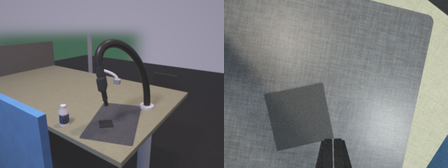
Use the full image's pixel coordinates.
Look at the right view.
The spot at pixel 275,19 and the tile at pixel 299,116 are 12.9 cm apart.
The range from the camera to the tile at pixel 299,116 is 23.9 cm.
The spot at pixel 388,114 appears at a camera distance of 25.5 cm.
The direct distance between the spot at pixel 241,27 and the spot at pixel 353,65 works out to 15.2 cm.
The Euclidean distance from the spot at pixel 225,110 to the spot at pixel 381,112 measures 20.8 cm.
